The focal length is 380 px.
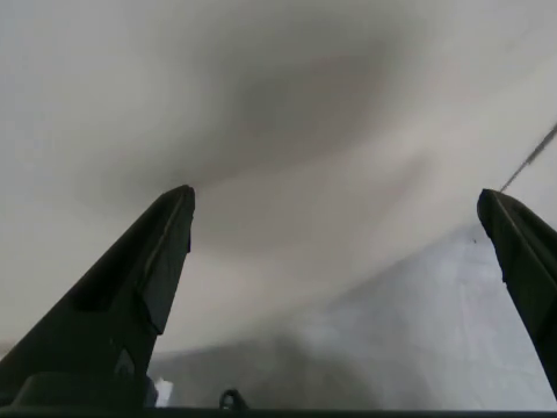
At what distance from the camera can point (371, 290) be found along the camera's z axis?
0.691 meters

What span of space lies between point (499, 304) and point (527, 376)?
11.6 cm

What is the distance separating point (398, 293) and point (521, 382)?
234 millimetres

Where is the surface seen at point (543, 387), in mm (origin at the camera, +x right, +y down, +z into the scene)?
(420, 283, 564)

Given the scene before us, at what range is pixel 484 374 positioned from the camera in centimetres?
59.4

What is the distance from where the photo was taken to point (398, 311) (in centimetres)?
66.6

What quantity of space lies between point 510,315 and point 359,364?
27.0 cm

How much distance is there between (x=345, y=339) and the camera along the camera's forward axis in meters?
0.681

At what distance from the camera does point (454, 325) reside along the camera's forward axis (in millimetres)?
630

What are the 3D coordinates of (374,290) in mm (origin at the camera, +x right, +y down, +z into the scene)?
(178, 151, 690)

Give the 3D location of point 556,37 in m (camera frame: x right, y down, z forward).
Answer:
(0.176, -0.108, 0.224)

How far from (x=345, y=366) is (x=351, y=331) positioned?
61 mm

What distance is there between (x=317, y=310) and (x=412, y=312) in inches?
6.86

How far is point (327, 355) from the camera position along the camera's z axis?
683 millimetres

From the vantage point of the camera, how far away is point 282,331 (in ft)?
2.374

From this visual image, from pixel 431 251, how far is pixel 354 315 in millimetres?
183

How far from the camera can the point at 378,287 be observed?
69.0 cm

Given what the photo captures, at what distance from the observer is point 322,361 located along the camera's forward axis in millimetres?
684
